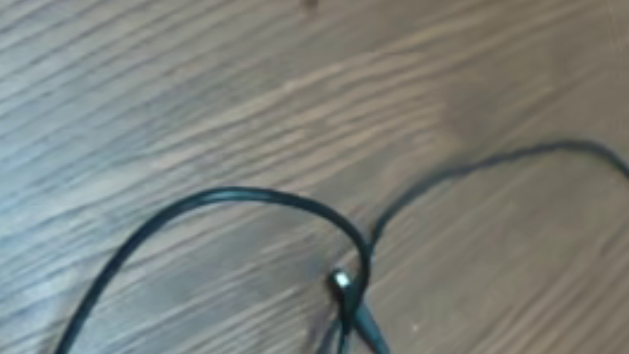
Out of the spot at pixel x=53, y=89 and the spot at pixel x=340, y=182, closest to the camera is the spot at pixel x=53, y=89.
From the camera, the spot at pixel x=434, y=206 is more distant than the spot at pixel x=192, y=321 by 0.068m.
The depth of the spot at pixel x=450, y=278 is 0.416m.
The spot at pixel x=374, y=130 lies at roughly 0.415m from the camera.
The segment joining the spot at pixel x=374, y=130 and the spot at pixel x=192, y=321 has a length of 0.140m.
